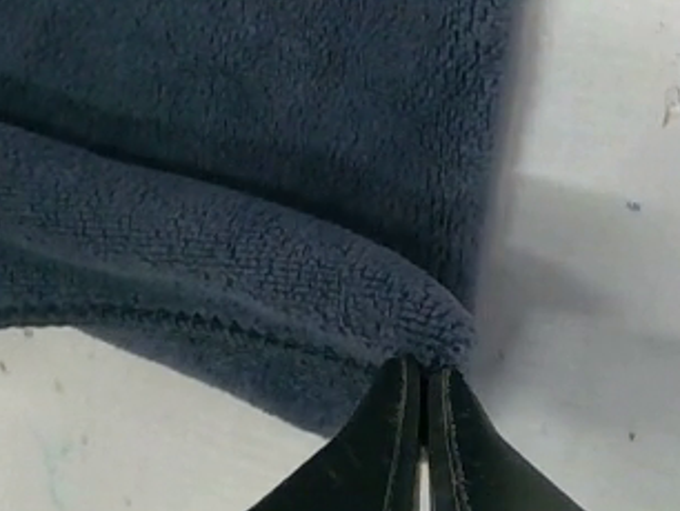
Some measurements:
Q: Can you tell how far pixel x=274, y=465 is from the camera?
a: 216 millimeters
b: 58 millimeters
c: 112 millimeters
A: a
Q: Could you estimate how far pixel x=578, y=485 is from the camera?
a: 38 millimeters
b: 84 millimeters
c: 183 millimeters
A: c
Q: How far from the camera would you say pixel x=138, y=367 is?
a: 225 millimeters
b: 366 millimeters
A: a
Q: Which has the larger distance to the camera, pixel x=507, y=481 or pixel x=381, y=9?
a: pixel x=507, y=481
b: pixel x=381, y=9
A: b
Q: At what distance from the camera does pixel x=270, y=3 appear?
a: 180 millimeters
b: 308 millimeters
c: 525 millimeters
A: a
Q: From where this photo was taken, how far away is pixel x=434, y=56?
a: 168 millimeters
b: 247 millimeters
A: a
